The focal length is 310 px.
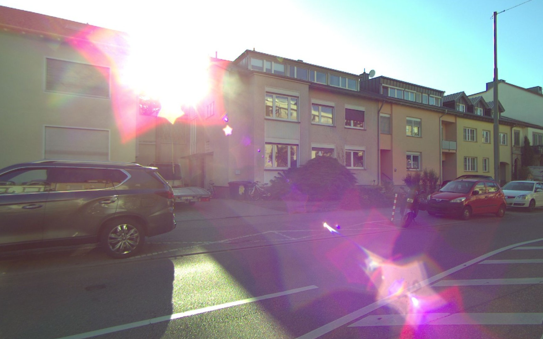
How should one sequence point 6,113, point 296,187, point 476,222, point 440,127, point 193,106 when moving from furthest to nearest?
point 440,127 → point 193,106 → point 296,187 → point 6,113 → point 476,222

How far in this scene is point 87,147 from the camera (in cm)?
1571

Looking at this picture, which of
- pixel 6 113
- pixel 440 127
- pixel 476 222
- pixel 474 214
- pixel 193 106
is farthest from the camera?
pixel 440 127

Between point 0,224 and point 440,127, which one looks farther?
point 440,127

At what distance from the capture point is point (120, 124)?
53.6ft

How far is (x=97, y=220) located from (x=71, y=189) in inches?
27.1

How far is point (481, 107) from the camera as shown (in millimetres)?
34893

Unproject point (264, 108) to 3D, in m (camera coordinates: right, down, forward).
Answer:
(-0.53, -4.24, 22.30)

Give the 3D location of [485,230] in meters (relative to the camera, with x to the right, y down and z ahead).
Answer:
(6.17, 1.70, 8.70)

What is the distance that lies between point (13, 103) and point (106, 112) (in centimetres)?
367

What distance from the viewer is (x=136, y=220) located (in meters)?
6.34

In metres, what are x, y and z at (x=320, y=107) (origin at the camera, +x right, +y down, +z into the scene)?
(3.99, -4.79, 24.80)

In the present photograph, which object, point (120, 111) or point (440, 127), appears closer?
point (120, 111)

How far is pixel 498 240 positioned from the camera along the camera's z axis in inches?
284

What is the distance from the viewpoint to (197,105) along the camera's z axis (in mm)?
23727

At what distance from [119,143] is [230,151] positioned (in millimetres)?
6152

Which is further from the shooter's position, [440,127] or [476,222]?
[440,127]

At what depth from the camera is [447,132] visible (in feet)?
103

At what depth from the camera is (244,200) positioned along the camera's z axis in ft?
54.8

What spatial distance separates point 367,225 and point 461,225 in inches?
122

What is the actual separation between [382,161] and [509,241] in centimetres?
2067

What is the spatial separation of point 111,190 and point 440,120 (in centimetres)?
3293

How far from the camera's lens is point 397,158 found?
26.7 metres
